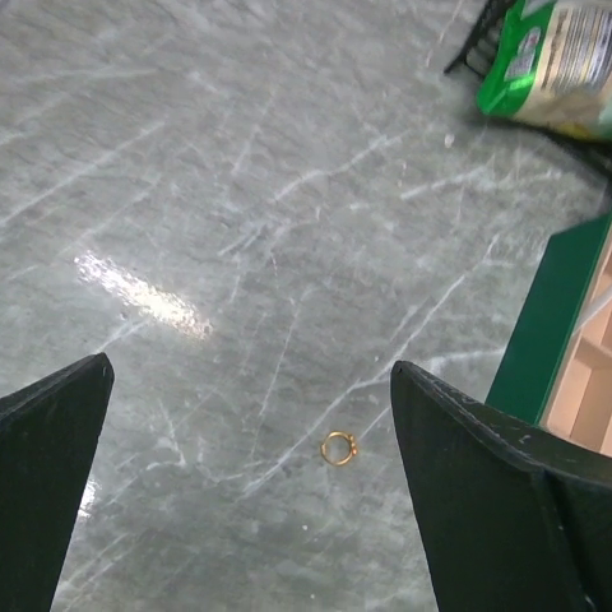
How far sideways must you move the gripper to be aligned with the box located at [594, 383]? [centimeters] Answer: Close to 26.0 centimeters right.
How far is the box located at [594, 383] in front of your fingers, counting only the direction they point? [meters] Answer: I'd say 0.124 meters.
